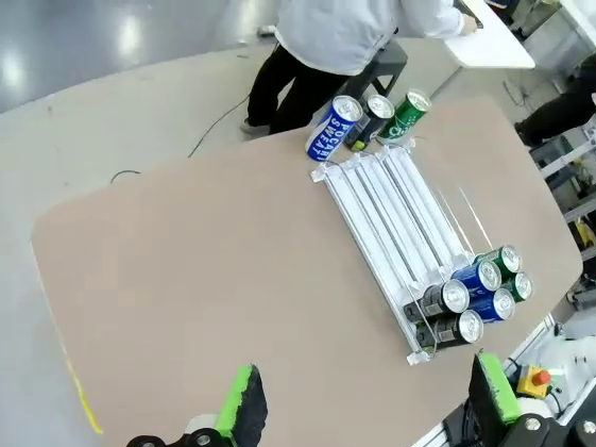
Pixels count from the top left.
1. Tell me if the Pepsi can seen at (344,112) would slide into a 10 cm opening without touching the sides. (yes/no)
yes
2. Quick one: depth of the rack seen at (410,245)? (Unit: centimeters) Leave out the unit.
71.0
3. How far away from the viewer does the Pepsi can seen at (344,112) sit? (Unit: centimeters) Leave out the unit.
58.1
